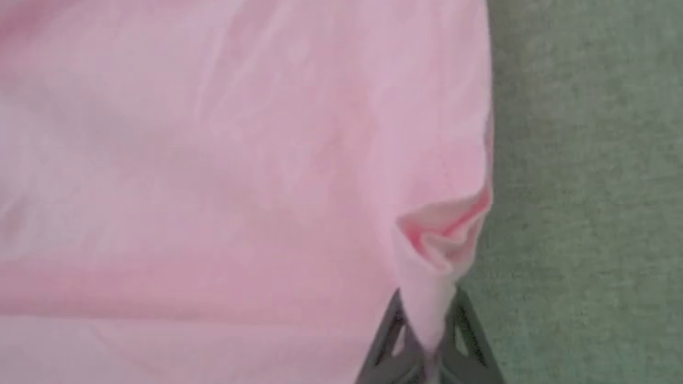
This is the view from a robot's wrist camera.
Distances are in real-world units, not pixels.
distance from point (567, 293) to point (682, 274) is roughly 2.7 cm
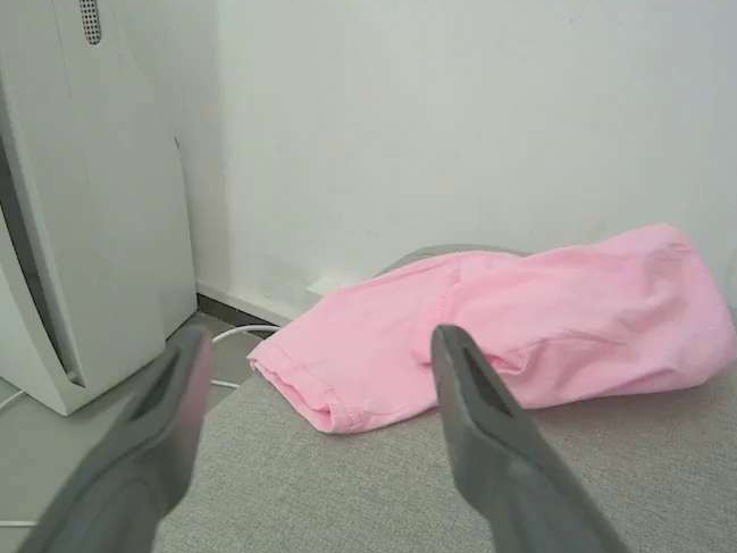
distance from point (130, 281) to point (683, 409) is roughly 73.8 cm
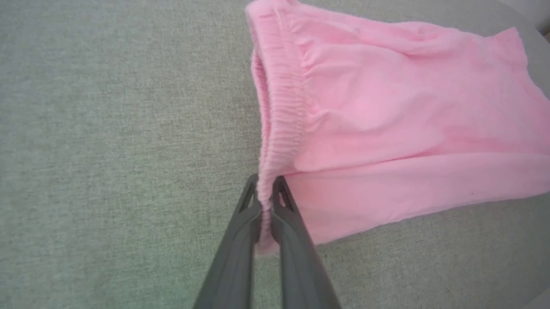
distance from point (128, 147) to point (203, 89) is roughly 5.4 cm
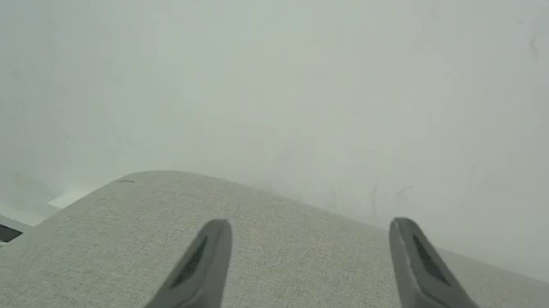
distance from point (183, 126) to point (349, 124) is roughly 25.6 cm
